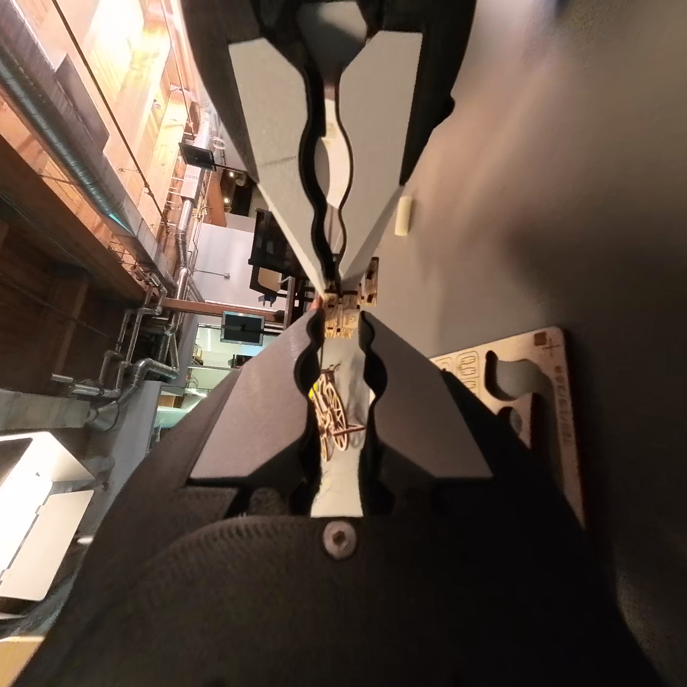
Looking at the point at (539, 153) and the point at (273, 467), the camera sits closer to the point at (273, 467).
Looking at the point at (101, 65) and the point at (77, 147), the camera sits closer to the point at (77, 147).
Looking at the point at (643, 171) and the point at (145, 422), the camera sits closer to the point at (643, 171).
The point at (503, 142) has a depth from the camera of thirteen centimetres.
